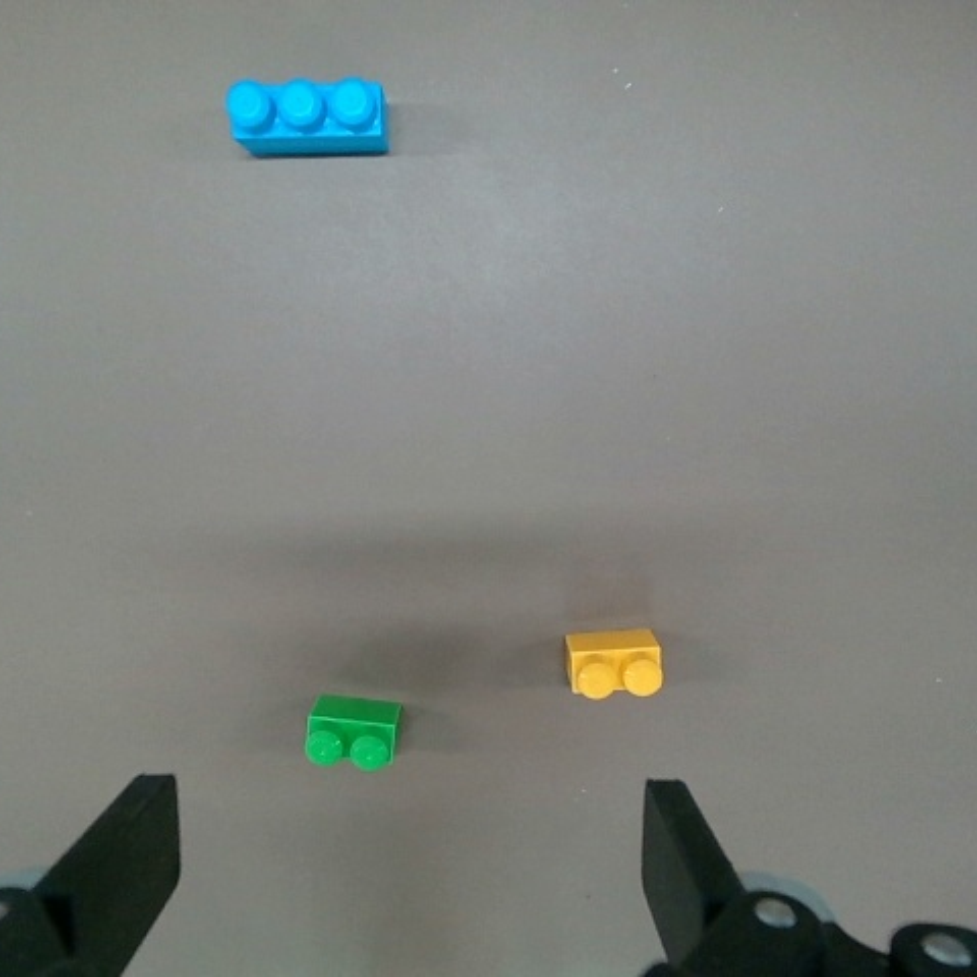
If this image were a map with north pointing up, which of the green two-stud brick at (347, 727) or the blue brick at (302, 117) would lie further north?
=> the blue brick
In pixel coordinates where y counts downward from the top row, which of the glossy yellow block at (609, 662) or the blue brick at (302, 117) has the larger y value?
=> the glossy yellow block
If the glossy yellow block at (609, 662) and the blue brick at (302, 117) exchange spots in this image, where does the blue brick at (302, 117) sit relative to the glossy yellow block at (609, 662), left or right?
=> right
If the wrist camera were aimed at the glossy yellow block at (609, 662), which way should it pan to aim at the green two-stud brick at (347, 727), left or right?
=> left
Would the blue brick at (302, 117) sit on the right once the photo is rotated through 180 degrees?
=> yes
